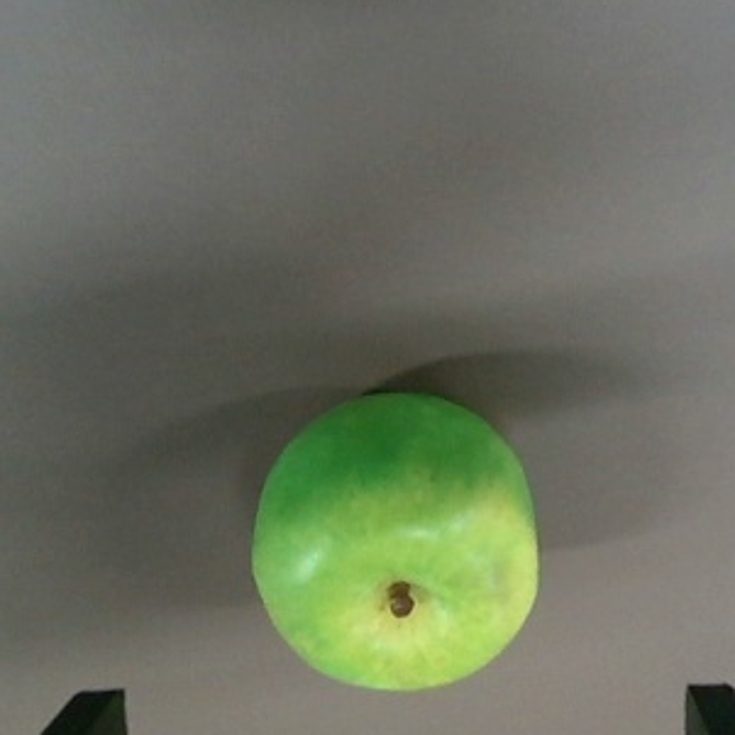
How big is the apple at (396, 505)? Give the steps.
Real size ≈ 8.4 cm
Edges: (396, 391), (396, 692)
Size in the image = 692 − 391 = 301 px
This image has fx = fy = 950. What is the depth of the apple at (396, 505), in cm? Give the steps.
Depth = focal length × real size / size in the image = 950 × 8.4 / 301 = 26.5 cm
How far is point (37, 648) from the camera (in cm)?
34.6
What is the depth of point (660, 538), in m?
0.326
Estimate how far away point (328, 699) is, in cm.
36.0
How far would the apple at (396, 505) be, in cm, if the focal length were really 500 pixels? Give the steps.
Depth = focal length × real size / size in the image = 500 × 8.4 / 301 = 14.0 cm
